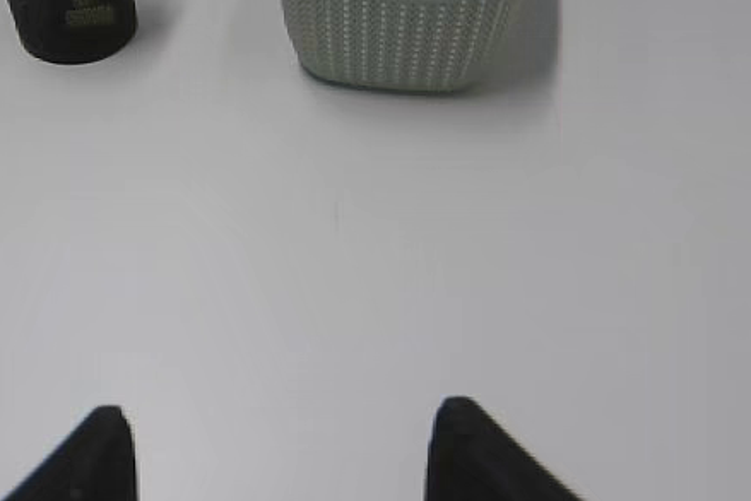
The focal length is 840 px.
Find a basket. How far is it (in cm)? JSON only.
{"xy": [397, 21], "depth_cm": 46.6}
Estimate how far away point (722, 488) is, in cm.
35.6
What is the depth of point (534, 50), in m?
0.534
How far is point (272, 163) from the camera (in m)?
0.482
